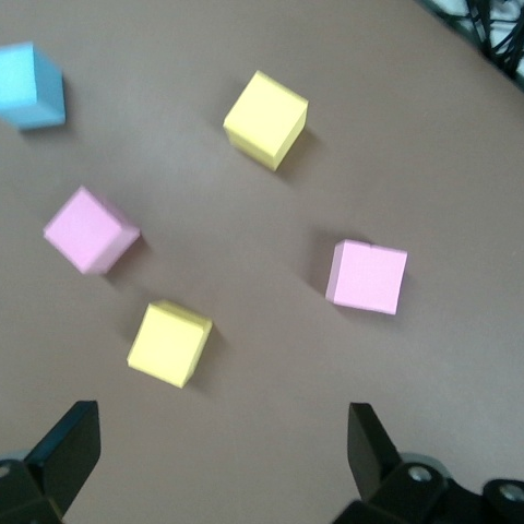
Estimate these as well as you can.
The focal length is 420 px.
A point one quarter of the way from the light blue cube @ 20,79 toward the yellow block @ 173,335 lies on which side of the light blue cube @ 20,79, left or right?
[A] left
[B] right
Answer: [B] right
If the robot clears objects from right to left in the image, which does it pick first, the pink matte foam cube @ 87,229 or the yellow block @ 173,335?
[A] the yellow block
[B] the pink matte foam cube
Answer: [A] the yellow block
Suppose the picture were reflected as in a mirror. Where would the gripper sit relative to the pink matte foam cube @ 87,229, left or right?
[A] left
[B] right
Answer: [A] left
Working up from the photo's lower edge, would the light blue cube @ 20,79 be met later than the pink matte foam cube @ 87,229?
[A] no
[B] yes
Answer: [B] yes
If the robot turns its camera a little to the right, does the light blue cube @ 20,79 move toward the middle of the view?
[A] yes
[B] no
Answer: [B] no
